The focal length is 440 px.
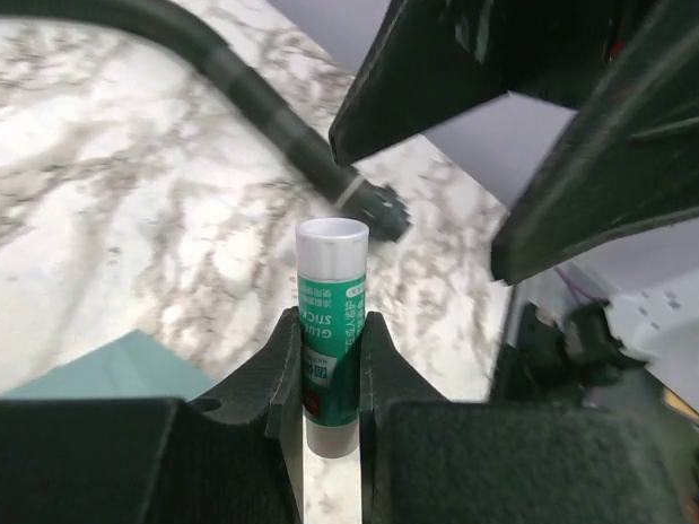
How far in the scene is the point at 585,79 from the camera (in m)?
0.143

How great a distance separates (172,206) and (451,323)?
1.154 feet

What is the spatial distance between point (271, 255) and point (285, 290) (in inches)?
1.61

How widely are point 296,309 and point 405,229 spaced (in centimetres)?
38.2

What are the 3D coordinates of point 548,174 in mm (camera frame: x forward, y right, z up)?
(85, 39, 17)

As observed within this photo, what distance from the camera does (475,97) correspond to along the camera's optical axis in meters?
0.164

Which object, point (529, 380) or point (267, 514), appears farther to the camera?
point (529, 380)

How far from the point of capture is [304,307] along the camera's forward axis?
0.406ft

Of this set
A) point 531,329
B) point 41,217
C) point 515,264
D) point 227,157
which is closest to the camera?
point 515,264

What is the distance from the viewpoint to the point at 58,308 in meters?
0.347

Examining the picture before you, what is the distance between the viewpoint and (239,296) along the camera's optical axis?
1.411 feet

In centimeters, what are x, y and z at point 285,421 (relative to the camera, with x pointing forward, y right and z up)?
(7.5, -1.1, -2.7)

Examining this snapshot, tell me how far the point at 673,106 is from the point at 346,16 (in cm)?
67.4

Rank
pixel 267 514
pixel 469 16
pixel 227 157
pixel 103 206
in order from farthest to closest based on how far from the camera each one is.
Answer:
pixel 227 157, pixel 103 206, pixel 469 16, pixel 267 514

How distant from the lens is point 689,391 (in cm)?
71.7

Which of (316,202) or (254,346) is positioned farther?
(316,202)

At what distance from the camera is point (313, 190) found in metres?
0.539

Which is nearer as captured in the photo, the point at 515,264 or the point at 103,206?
the point at 515,264

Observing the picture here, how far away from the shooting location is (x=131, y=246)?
39.8 centimetres

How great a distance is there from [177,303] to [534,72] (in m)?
0.341

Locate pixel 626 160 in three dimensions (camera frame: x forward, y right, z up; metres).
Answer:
(0.088, 0.056, 0.021)

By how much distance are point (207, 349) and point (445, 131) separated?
20.63 inches

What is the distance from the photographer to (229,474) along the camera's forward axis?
5.3 cm
